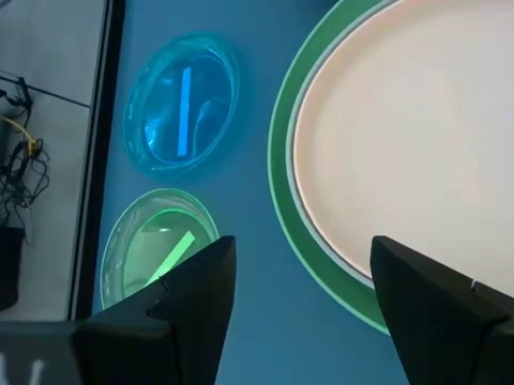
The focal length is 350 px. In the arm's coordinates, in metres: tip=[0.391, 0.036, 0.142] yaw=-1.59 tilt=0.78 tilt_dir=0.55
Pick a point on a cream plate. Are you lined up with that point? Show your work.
Cream plate: pixel (466, 139)
Spot straight below the gripper: (395, 278)
Error right in the image ≈ 0.053 m
Error up in the image ≈ 0.079 m
Image right, in the arm's axes = (cos(yaw), sin(yaw)) = (cos(-1.59), sin(-1.59)) = (-0.019, -1.000)
Image up, in the arm's axes = (-sin(yaw), cos(yaw)) = (1.000, -0.019)
Move = error right · image right + error up · image up = 0.053 · (-0.019, -1.000) + 0.079 · (1.000, -0.019) = (0.078, -0.055) m
Target = tip + move = (0.391, 0.036) + (0.078, -0.055) = (0.469, -0.019) m
Length of the move = √(0.078² + (-0.055)²) = 0.095 m
Lined up (within 0.02 m)? 0.095 ≥ 0.02, so no
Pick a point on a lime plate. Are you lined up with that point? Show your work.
Lime plate: pixel (156, 251)
Spot straight below the gripper: (395, 278)
Error right in the image ≈ -0.226 m
Error up in the image ≈ 0.032 m
Image right, in the arm's axes = (cos(yaw), sin(yaw)) = (cos(-1.59), sin(-1.59)) = (-0.019, -1.000)
Image up, in the arm's axes = (-sin(yaw), cos(yaw)) = (1.000, -0.019)
Move = error right · image right + error up · image up = -0.226 · (-0.019, -1.000) + 0.032 · (1.000, -0.019) = (0.036, 0.225) m
Target = tip + move = (0.391, 0.036) + (0.036, 0.225) = (0.427, 0.261) m
Length of the move = √(0.036² + 0.225²) = 0.228 m
Lined up (within 0.02 m)? 0.228 ≥ 0.02, so no
